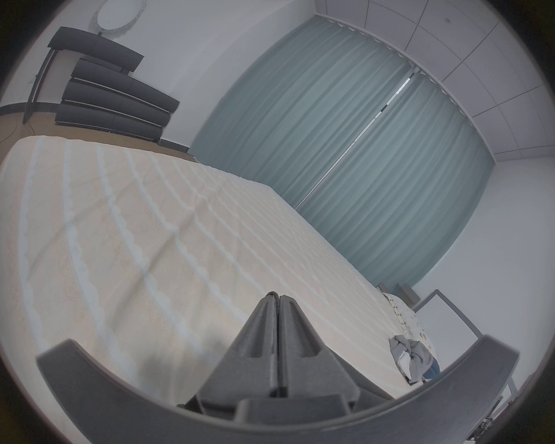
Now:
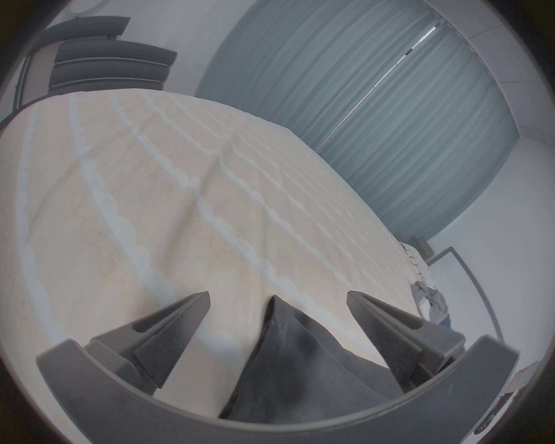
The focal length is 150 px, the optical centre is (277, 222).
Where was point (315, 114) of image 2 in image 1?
[297, 172]
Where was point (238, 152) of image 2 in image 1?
[199, 224]
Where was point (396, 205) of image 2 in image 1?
[377, 255]
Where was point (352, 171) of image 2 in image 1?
[332, 225]
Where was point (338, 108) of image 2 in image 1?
[318, 166]
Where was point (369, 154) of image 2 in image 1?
[347, 208]
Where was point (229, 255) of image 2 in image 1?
[162, 324]
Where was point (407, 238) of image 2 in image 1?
[391, 287]
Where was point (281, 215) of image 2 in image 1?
[223, 289]
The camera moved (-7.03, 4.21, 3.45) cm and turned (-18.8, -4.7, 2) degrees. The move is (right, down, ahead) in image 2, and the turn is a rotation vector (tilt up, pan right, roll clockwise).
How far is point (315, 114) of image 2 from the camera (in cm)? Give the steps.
Same point in image 1: (297, 172)
Lens distortion: too large to triangulate
Depth ≈ 127.8 cm
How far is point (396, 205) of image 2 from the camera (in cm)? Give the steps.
Same point in image 1: (377, 255)
Lens distortion: too large to triangulate
Depth ≈ 139.2 cm
